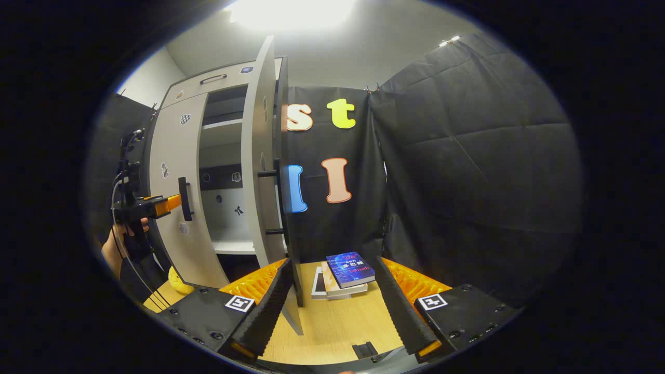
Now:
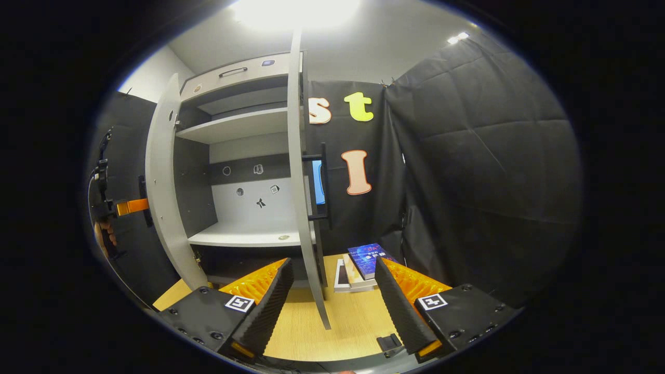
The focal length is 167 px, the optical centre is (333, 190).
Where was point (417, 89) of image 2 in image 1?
[400, 95]
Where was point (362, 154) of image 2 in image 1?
[343, 161]
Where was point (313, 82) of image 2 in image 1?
[296, 88]
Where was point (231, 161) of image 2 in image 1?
[211, 168]
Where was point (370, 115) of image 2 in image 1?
[352, 122]
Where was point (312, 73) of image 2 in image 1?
[296, 79]
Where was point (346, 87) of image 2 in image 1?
[329, 93]
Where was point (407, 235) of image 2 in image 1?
[388, 243]
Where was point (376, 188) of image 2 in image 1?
[357, 196]
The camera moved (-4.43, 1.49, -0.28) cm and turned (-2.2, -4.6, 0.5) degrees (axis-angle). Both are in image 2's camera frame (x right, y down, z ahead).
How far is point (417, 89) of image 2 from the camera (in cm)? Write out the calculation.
Same point in image 1: (400, 95)
Lens distortion: too large to triangulate
Depth ~ 65.8 cm
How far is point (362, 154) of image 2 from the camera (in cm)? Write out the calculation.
Same point in image 1: (343, 161)
Lens distortion: too large to triangulate
Depth ~ 104.1 cm
